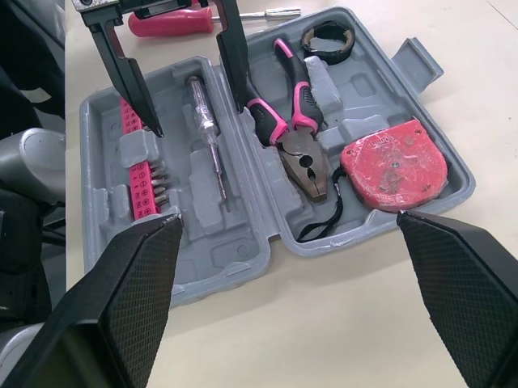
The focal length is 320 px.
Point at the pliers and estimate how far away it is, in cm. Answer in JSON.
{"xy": [303, 157], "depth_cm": 21.3}
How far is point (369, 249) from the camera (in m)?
0.207
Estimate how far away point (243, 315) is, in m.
0.203
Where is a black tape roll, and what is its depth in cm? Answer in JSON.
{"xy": [329, 30], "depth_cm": 26.9}
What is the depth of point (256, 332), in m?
0.197
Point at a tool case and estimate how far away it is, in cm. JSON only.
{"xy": [223, 254], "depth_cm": 21.0}
